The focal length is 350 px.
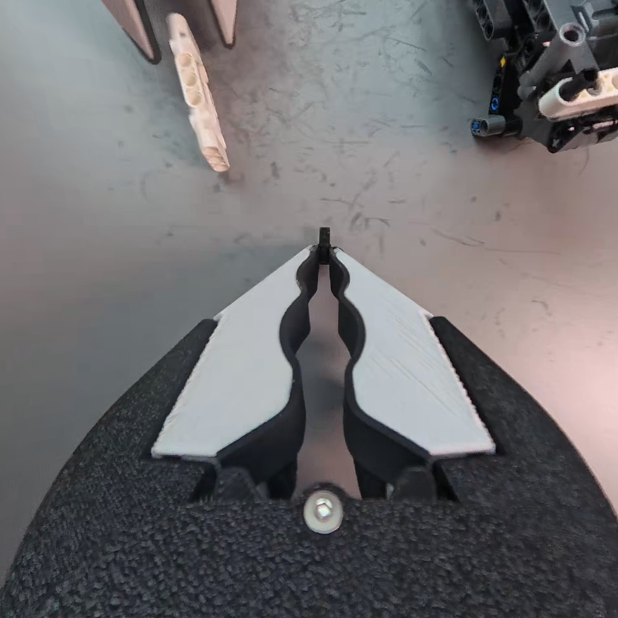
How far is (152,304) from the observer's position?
159mm

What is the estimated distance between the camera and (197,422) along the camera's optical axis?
7.2cm

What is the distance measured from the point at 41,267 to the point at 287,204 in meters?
0.111

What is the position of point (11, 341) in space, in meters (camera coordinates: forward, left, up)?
(0.160, 0.127, -0.013)

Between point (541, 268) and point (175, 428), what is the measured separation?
162 millimetres

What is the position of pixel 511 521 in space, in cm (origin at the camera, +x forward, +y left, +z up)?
(5.5, -3.2, -3.3)

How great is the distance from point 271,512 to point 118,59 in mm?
197

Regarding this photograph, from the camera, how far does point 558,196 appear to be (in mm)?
153

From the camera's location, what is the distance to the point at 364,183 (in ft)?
0.513

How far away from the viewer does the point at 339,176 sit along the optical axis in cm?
15.7

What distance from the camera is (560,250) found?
153 mm

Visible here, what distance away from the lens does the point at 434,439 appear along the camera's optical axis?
0.218 ft

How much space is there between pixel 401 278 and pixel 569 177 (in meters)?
0.093

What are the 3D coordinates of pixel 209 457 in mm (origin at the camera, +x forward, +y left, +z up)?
(66, 17, -26)

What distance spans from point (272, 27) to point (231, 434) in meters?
0.179

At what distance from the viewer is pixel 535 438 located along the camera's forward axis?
66 mm

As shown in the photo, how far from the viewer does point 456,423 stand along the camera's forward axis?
0.069m
